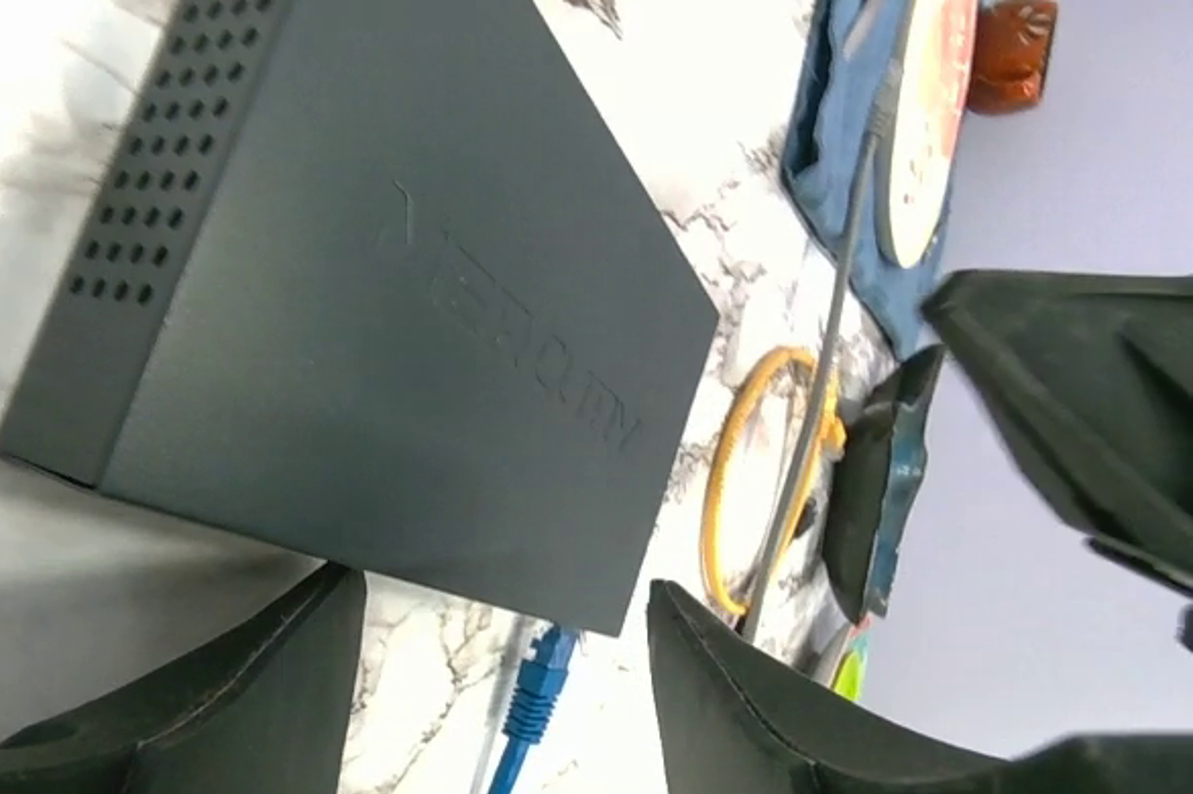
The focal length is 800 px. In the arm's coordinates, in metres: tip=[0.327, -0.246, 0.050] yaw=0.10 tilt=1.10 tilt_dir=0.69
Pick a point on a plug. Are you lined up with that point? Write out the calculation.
Plug: pixel (540, 689)
Spot straight below the gripper: (463, 584)
Gap right in the image ~ 0.046 m
Gap up in the image ~ -0.054 m
Image right, in the arm's axes = (cos(yaw), sin(yaw)) = (cos(0.10), sin(0.10)) = (0.995, 0.100)
Image up, in the arm's axes = (-sin(yaw), cos(yaw)) = (-0.100, 0.995)
Move = gap right * image right + gap up * image up = 0.046 * (0.995, 0.100) + (-0.054) * (-0.100, 0.995) = (0.051, -0.049) m
Target = tip + move = (0.327, -0.246) + (0.051, -0.049) = (0.378, -0.295) m
Length of the move = sqrt(0.051**2 + (-0.049)**2) = 0.071 m
Lined up (within 0.02 m)? 0.071 >= 0.02, so no
